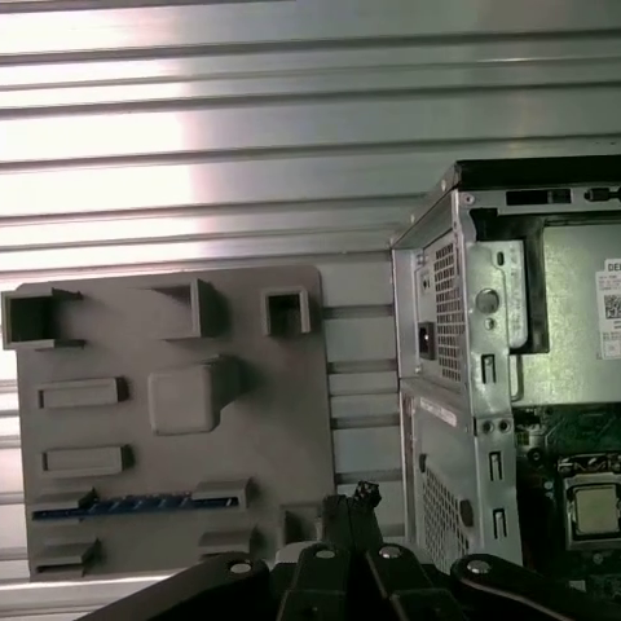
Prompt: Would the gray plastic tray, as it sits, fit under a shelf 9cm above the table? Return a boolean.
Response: false

